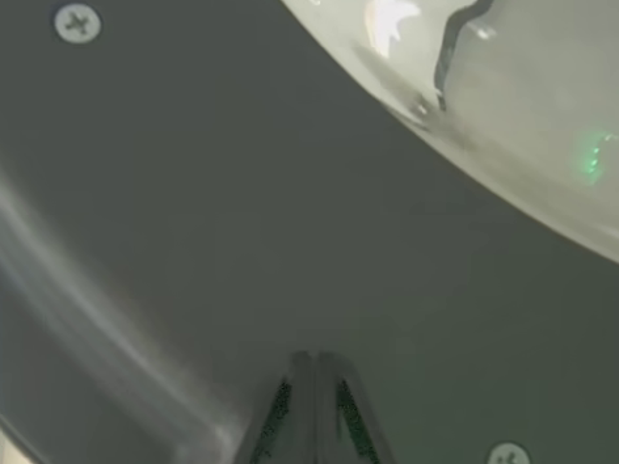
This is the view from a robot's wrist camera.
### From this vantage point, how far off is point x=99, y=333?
8.9 centimetres

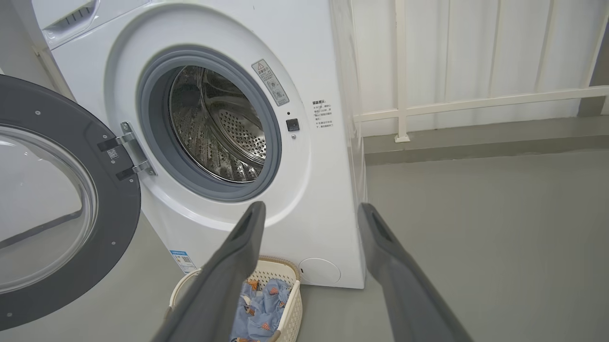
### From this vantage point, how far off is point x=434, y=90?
108.5 centimetres

